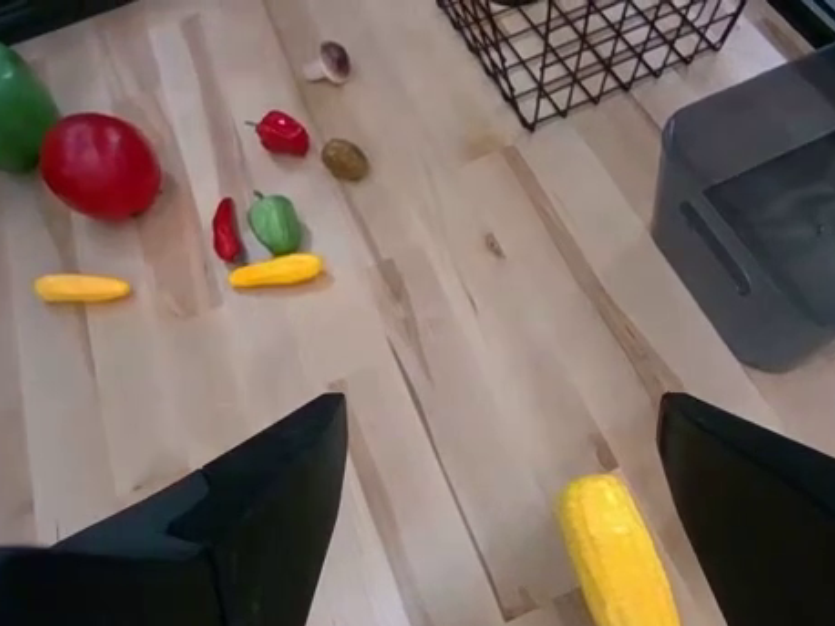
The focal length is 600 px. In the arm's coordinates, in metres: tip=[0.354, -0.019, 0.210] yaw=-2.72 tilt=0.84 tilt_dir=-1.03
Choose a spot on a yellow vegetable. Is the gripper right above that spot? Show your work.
Yellow vegetable: pixel (617, 566)
Spot straight below the gripper: (539, 553)
Gap right in the picture ≈ 0.034 m
Gap up in the picture ≈ -0.009 m
Picture right, in the arm's axes = (cos(yaw), sin(yaw)) = (cos(-2.72), sin(-2.72)) = (-0.912, -0.409)
Picture up, in the arm's axes = (-sin(yaw), cos(yaw)) = (0.409, -0.912)
Move = gap right · picture right + gap up · picture up = 0.034 · (-0.912, -0.409) + (-0.009) · (0.409, -0.912) = (-0.035, -0.006) m
Target = tip + move = (0.354, -0.019) + (-0.035, -0.006) = (0.319, -0.025) m
Length of the move = √((-0.035)² + (-0.006)²) = 0.036 m
Lined up (within 0.02 m)? 0.036 ≥ 0.02, so no
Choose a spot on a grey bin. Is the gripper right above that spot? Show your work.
Grey bin: pixel (830, 201)
Spot straight below the gripper: (539, 553)
Gap right in the picture ≈ 0.192 m
Gap up in the picture ≈ 0.202 m
Picture right, in the arm's axes = (cos(yaw), sin(yaw)) = (cos(-2.72), sin(-2.72)) = (-0.912, -0.409)
Picture up, in the arm's axes = (-sin(yaw), cos(yaw)) = (0.409, -0.912)
Move = gap right · picture right + gap up · picture up = 0.192 · (-0.912, -0.409) + 0.202 · (0.409, -0.912) = (-0.092, -0.263) m
Target = tip + move = (0.354, -0.019) + (-0.092, -0.263) = (0.262, -0.282) m
Length of the move = √((-0.092)² + (-0.263)²) = 0.279 m
Lined up (within 0.02 m)? 0.279 ≥ 0.02, so no
